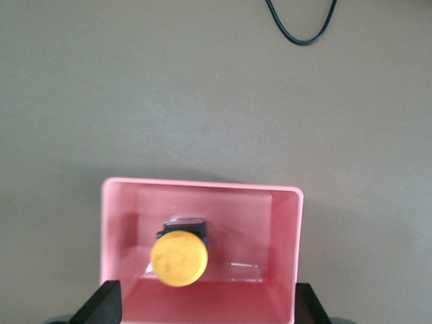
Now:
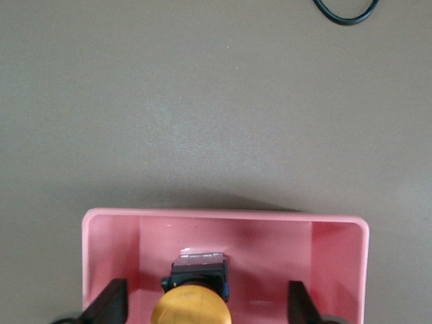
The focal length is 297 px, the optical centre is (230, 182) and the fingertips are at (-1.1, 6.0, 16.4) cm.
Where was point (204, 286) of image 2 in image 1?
[189, 233]
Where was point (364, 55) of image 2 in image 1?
[314, 69]
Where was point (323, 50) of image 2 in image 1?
[283, 64]
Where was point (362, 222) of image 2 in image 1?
[298, 191]
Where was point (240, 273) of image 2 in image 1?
[217, 234]
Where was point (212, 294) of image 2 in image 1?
[194, 236]
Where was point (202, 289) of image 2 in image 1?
[187, 233]
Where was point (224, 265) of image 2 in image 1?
[204, 225]
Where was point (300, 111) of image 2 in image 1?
[265, 111]
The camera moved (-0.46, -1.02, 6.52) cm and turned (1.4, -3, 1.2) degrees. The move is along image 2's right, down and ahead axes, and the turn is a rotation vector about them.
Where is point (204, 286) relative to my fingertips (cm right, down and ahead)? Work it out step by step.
Match in image 1: (189, 233)
Lens distortion: small
With the camera's turn undone = (189, 233) rotated by (-1.4, 3, -1.2) degrees = (206, 241)
Shift in y = 241 - 286 = -45 px
Pixels from centre = 241 - 182 = 59 px
Depth = (focal length × move down - pixels from centre × move ahead) / shift = (297 × (-1.02) - 59 × 6.52) / (-45) = (-302.94 - 384.68) / (-45) = -687.62 / (-45) = 15.3 cm
Right of the camera = (x - centre x) × depth / focal length = (204 - 230) × 15.3 / 297 = -1.3 cm
Down from the camera = (y - centre y) × depth / focal length = (286 - 182) × 15.3 / 297 = 5.4 cm
Offset = (right, down, depth) - fingertips = (-1.3, 5.4, 15.3) - (-1.1, 6.0, 16.4) = (-0.2, -0.6, -1.1) cm
Between the fingers? yes
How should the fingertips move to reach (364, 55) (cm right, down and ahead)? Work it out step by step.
Match in image 1: (314, 69)
Lens distortion: small
With the camera's turn undone = (314, 69) rotated by (-1.4, 3, -1.2) degrees = (328, 74)
Shift in x = 328 - 364 = -36 px
Pixels from centre = 328 - 230 = 98 px
Depth = (focal length × move right - pixels from centre × move ahead) / shift = (297 × (-0.46) - 98 × 6.52) / (-36) = (-136.62 - 638.96) / (-36) = -775.58 / (-36) = 21.5 cm
Right of the camera ≈ 9.9 cm
Down from the camera ≈ -9.3 cm
Offset = (right, down, depth) - fingertips = (9.9, -9.3, 21.5) - (-1.1, 6.0, 16.4) = (11.0, -15.3, 5.1) cm
Between the fingers? no
